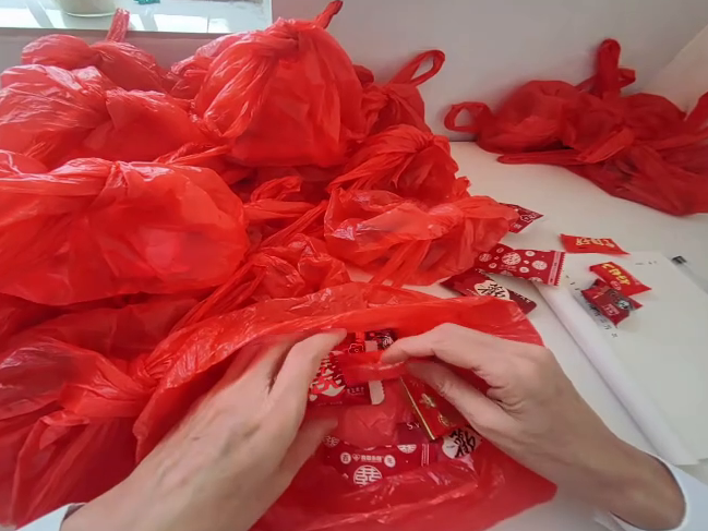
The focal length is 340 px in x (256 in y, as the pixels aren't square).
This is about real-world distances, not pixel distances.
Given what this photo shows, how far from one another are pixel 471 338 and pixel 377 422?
10.9 cm

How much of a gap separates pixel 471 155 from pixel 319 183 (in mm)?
301

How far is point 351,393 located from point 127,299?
0.178m

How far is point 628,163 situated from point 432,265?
0.351 m

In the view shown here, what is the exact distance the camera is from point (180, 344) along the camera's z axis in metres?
0.185

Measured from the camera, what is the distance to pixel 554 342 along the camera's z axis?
0.313m

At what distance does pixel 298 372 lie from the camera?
0.171 m

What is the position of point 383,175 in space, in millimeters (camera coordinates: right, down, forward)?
(28, -119, 340)

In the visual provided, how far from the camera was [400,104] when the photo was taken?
0.367m

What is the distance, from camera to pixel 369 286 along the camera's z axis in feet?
0.893

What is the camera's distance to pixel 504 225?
332 mm

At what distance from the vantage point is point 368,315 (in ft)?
0.713

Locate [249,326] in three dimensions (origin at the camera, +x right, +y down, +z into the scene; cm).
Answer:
(-5.7, 4.3, 18.4)

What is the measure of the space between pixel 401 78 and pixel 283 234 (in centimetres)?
29.4

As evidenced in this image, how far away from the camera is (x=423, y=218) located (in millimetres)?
269

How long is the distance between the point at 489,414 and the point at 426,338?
5.5 centimetres

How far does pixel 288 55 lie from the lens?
0.239 meters

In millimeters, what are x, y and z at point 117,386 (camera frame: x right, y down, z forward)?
(-116, 79, 162)
